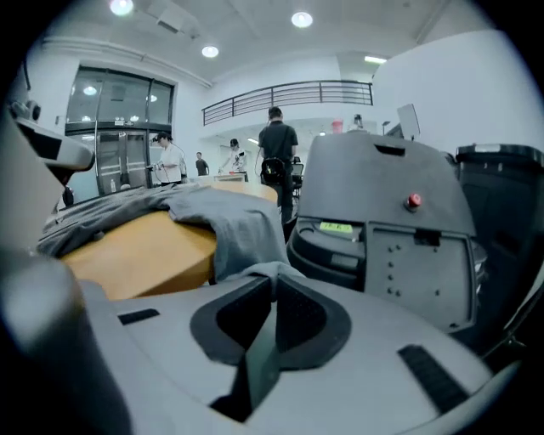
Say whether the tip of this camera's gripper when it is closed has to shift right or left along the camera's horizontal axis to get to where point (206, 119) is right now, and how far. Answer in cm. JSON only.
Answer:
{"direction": "left", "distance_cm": 276.3}

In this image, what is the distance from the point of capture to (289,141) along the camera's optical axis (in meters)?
1.375

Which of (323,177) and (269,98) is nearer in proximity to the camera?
(323,177)

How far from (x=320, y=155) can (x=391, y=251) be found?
1.001 ft

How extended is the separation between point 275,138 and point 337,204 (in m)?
1.404

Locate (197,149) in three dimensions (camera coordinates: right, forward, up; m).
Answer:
(-3.123, 4.481, 2.600)

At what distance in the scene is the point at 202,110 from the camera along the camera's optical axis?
412.5 centimetres

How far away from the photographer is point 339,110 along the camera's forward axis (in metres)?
2.733

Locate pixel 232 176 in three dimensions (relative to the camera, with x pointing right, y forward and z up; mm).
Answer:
(-896, 2640, 785)

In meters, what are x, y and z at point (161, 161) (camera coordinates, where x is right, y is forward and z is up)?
(-1.881, 1.643, 0.846)

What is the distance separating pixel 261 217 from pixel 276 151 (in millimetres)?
1418

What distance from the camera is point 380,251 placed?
0.156 m

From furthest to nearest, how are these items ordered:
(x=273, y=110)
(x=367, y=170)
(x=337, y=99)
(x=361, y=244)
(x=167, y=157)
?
(x=337, y=99), (x=167, y=157), (x=273, y=110), (x=367, y=170), (x=361, y=244)

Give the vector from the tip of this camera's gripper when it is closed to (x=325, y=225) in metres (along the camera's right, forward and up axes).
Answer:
(0.110, 0.137, 0.027)

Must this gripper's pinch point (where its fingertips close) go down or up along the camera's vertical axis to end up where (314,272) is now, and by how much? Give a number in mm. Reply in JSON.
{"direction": "down", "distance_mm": 44}

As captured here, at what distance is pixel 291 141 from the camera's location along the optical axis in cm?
138.1

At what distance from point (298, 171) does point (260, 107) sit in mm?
2611

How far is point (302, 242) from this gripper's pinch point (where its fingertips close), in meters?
0.124

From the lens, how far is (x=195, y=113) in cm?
386.1

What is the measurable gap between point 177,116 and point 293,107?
4036mm

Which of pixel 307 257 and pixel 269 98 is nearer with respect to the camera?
pixel 307 257

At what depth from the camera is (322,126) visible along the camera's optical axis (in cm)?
360.9

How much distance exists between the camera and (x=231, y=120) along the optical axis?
3.867m

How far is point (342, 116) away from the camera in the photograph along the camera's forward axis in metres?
2.779

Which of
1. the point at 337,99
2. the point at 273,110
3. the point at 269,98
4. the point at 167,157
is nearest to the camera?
the point at 273,110

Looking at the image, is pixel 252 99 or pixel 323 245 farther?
pixel 252 99

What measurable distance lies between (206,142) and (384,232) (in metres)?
6.395
